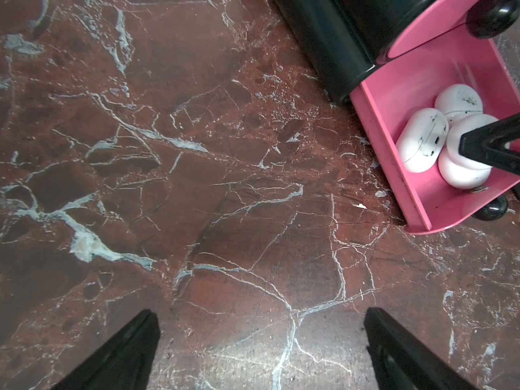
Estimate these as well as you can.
- From the fingertips, how would one move along the gripper's axes to arrive at the white earphone cases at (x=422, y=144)?
- Right 152 millimetres / up 34 millimetres / forward 142 millimetres
